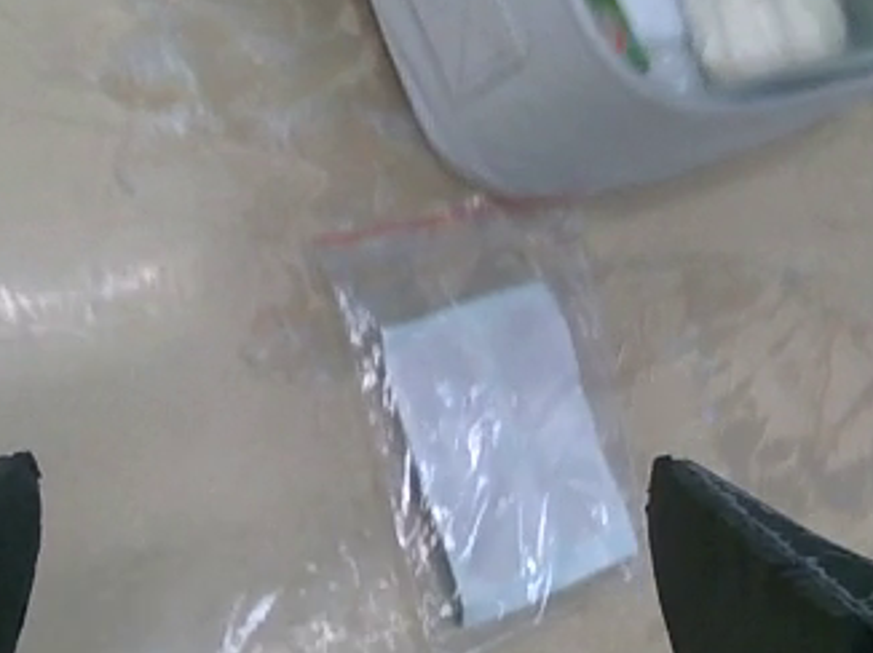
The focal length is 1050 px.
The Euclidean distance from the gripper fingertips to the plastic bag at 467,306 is 6.6 inches.
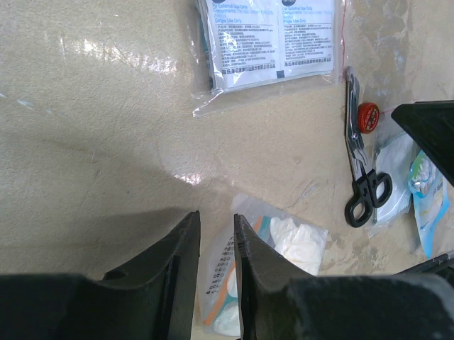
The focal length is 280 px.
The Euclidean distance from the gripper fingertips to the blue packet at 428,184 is 10.6 inches.
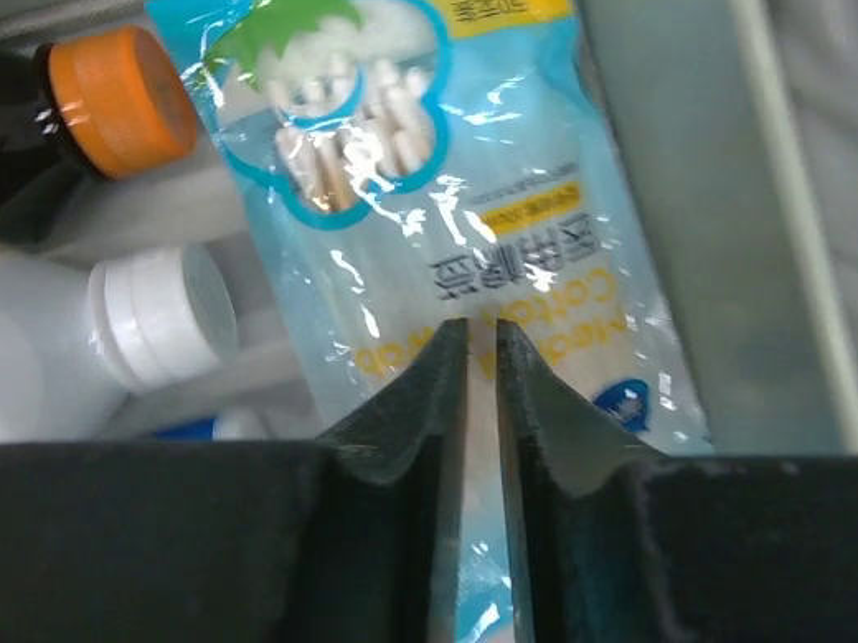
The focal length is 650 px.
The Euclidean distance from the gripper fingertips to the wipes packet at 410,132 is 1.9 inches.
